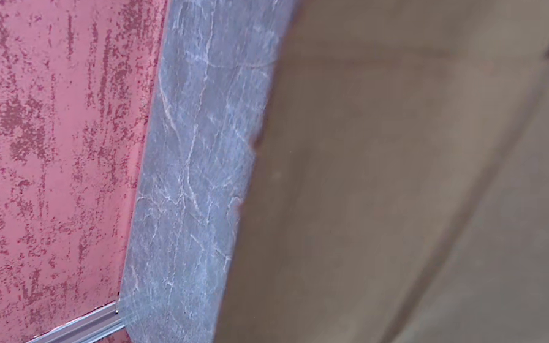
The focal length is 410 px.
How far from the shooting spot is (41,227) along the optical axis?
0.44 metres

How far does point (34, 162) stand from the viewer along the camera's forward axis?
1.221 ft

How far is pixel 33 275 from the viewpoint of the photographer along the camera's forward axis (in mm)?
493

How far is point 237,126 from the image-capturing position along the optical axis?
0.29 metres

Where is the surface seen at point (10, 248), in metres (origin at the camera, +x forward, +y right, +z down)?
(0.430, -0.294, 0.080)

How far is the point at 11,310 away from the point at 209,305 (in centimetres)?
31.8

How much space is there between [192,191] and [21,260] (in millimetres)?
257

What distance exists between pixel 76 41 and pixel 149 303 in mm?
328

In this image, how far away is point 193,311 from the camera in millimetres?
426

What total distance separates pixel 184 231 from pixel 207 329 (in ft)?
0.33

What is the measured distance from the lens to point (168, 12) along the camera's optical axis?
1.063ft

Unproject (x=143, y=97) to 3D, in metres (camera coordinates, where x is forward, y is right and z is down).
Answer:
(0.413, -0.134, -0.069)

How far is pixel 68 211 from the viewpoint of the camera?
451 mm

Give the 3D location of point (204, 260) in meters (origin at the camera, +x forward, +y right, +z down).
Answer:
(0.377, -0.067, 0.078)

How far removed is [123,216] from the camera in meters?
0.53

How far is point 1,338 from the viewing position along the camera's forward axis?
0.55m
